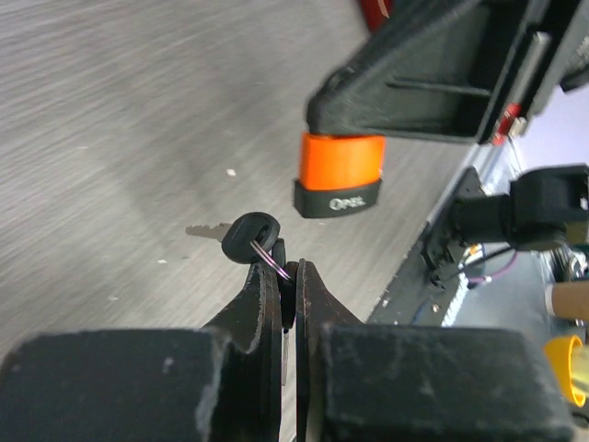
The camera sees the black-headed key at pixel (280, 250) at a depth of 13.9 centimetres.
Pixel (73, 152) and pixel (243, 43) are 15.5 centimetres apart.
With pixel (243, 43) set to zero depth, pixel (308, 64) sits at 4.8 centimetres.
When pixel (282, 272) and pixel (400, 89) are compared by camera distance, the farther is pixel (400, 89).
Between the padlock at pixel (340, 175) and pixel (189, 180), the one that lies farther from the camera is pixel (189, 180).
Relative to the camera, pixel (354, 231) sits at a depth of 34.9 centimetres.
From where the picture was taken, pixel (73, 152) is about 19.6 centimetres away.
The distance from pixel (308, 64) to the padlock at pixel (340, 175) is 20.0 centimetres.
